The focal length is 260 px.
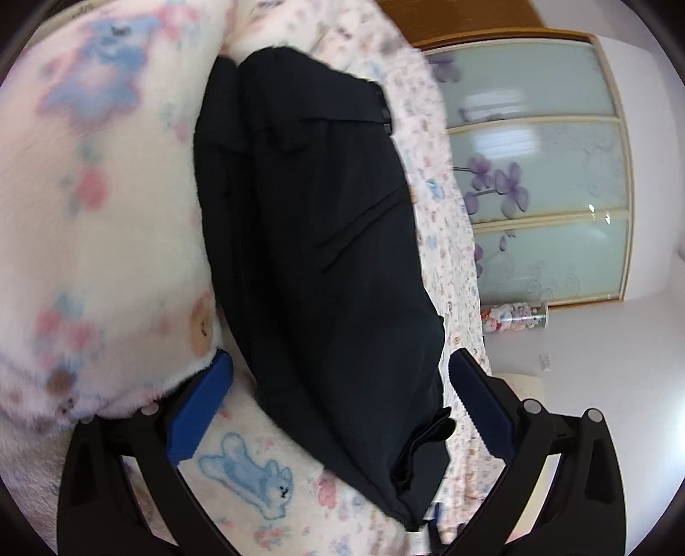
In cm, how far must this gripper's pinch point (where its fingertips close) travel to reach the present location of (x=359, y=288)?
3.4

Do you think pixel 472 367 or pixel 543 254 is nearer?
pixel 472 367

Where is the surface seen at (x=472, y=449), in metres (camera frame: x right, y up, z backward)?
(0.633, -0.821, -0.961)

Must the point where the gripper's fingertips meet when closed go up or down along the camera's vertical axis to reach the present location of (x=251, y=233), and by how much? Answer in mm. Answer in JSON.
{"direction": "up", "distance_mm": 53}

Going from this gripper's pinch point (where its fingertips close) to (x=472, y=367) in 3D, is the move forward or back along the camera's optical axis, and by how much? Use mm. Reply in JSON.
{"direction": "back", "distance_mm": 41}

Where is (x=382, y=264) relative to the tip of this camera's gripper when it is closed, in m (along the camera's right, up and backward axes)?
(0.027, 0.045, -0.042)

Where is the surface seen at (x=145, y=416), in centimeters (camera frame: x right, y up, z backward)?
(-5.6, -3.9, -5.2)

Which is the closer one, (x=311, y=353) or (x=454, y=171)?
(x=311, y=353)

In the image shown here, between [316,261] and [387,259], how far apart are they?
7.7 cm

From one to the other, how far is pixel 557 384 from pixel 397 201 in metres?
2.110

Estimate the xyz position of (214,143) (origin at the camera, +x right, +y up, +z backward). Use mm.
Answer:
(-51, 54, -86)

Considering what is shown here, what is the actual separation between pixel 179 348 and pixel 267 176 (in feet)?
0.239

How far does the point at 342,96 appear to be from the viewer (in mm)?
128

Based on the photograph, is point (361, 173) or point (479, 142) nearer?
point (361, 173)

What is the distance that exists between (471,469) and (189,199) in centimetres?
137.2

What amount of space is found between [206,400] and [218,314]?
0.035 metres

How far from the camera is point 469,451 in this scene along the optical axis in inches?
37.25

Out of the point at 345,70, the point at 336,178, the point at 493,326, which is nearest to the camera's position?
the point at 336,178

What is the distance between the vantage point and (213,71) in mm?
75

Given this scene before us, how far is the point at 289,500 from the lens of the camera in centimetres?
9.6

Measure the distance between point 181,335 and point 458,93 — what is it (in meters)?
2.335

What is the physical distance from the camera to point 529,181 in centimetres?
164.2

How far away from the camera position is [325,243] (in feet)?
0.399

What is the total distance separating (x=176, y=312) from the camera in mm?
68

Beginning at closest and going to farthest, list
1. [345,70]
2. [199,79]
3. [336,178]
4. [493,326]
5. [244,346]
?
1. [199,79]
2. [244,346]
3. [336,178]
4. [345,70]
5. [493,326]

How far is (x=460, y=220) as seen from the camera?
1.067m

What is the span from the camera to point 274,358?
4.31 inches
